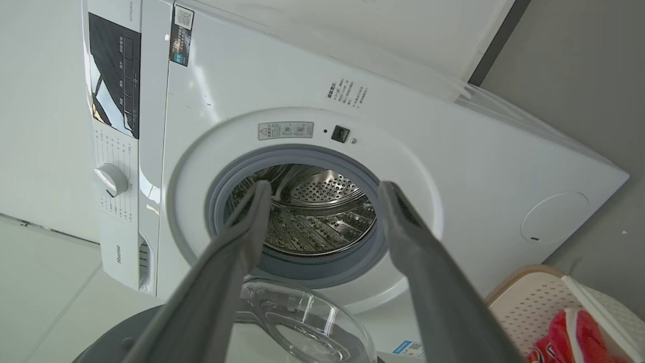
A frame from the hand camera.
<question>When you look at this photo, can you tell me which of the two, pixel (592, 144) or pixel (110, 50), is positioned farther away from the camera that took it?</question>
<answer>Checking pixel (592, 144) against pixel (110, 50), the farther from the camera turns out to be pixel (592, 144).</answer>
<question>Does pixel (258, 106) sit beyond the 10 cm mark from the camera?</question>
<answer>yes</answer>
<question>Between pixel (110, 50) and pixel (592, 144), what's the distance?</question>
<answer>The real-world distance between pixel (110, 50) and pixel (592, 144) is approximately 82.7 cm.</answer>
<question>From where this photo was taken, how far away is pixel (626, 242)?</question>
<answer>Seen from the camera, pixel (626, 242) lies at a depth of 42.8 cm.</answer>
